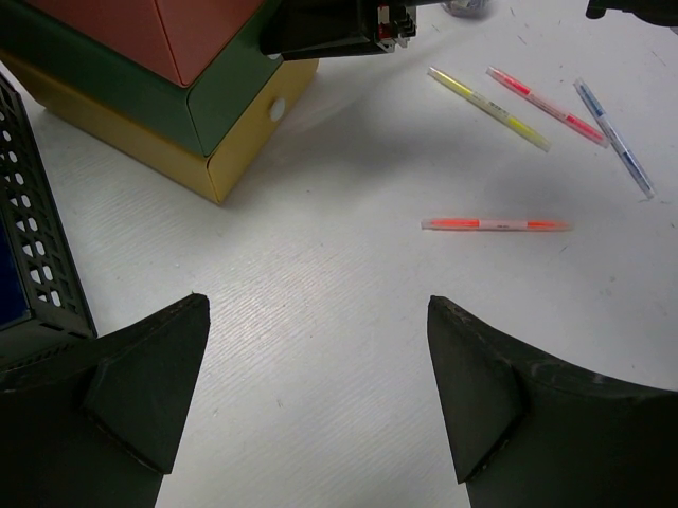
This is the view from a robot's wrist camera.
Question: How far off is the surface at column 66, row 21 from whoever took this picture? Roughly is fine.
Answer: 235mm

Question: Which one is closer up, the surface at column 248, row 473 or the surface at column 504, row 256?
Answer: The surface at column 248, row 473

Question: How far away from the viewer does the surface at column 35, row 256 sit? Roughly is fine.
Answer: 287mm

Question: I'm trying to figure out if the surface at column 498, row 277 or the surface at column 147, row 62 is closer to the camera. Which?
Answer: The surface at column 147, row 62

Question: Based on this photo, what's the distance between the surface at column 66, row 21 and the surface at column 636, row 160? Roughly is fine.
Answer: 521mm

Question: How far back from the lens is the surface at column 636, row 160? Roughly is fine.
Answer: 440mm

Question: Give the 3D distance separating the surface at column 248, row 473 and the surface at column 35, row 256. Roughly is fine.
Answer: 218mm

